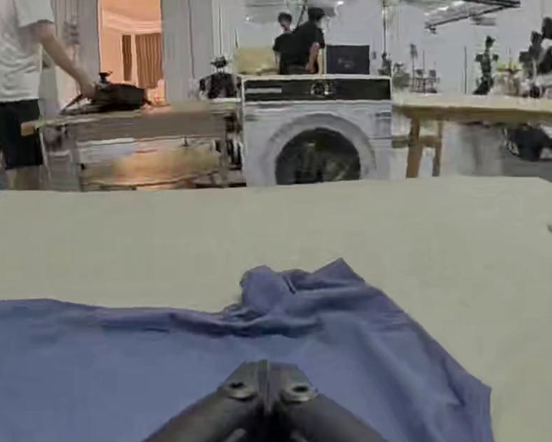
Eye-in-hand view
Q: Depth estimate for the spot at (317, 191), please.
A: That's 1.01 m.
Q: I'm trying to tell which is farther from the camera, the spot at (11, 238) or the spot at (258, 84).
A: The spot at (258, 84), it's more distant.
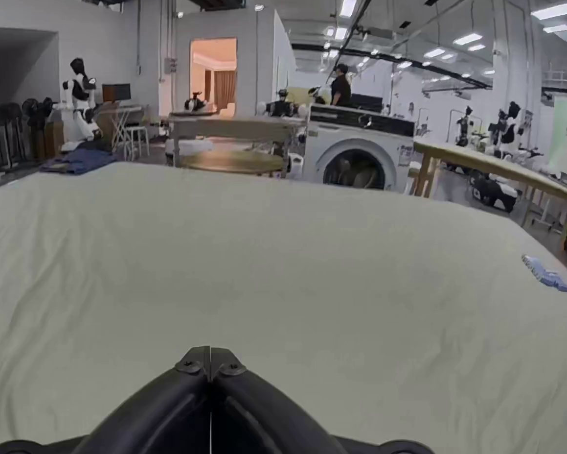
Q: Depth estimate for the spot at (351, 234), please.
A: That's 0.61 m.
Q: I'm trying to tell which is farther from the camera, the spot at (218, 54) or the spot at (13, 173).
A: The spot at (218, 54), it's more distant.
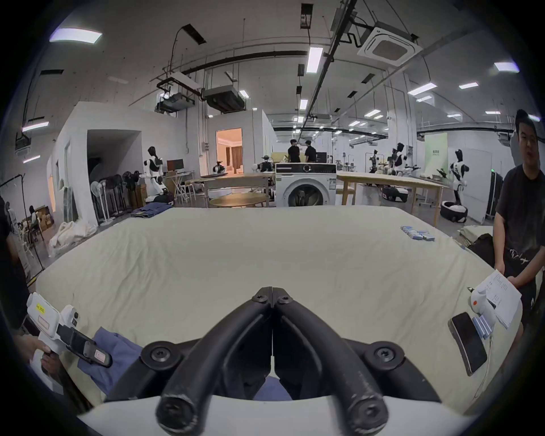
Q: Depth estimate for the spot at (374, 262), please.
A: That's 0.41 m.
Q: I'm trying to tell which is farther from the camera, the spot at (157, 203) or the spot at (162, 251).
A: The spot at (157, 203), it's more distant.
